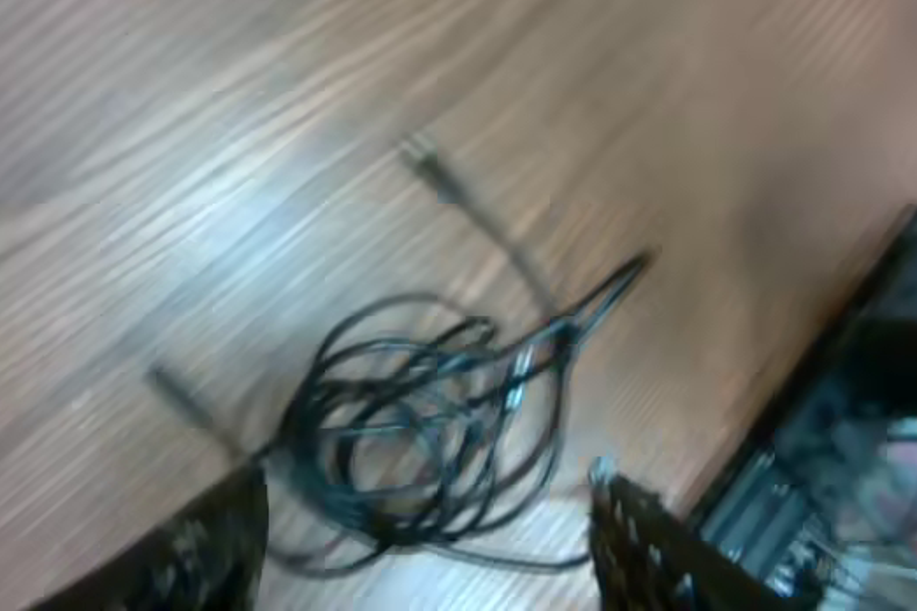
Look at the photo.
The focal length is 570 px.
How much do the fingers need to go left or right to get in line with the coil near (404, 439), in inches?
Left 0.7 in.
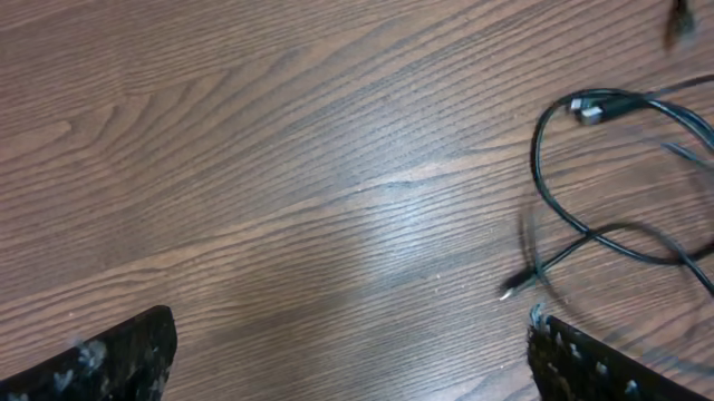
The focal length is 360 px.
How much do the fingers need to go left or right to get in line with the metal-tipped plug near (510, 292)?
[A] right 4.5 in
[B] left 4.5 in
A
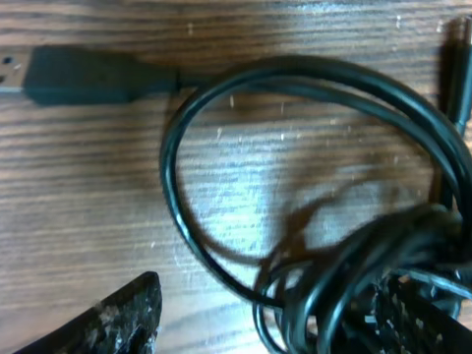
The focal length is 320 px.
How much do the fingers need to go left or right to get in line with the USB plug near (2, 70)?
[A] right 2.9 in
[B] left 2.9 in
B
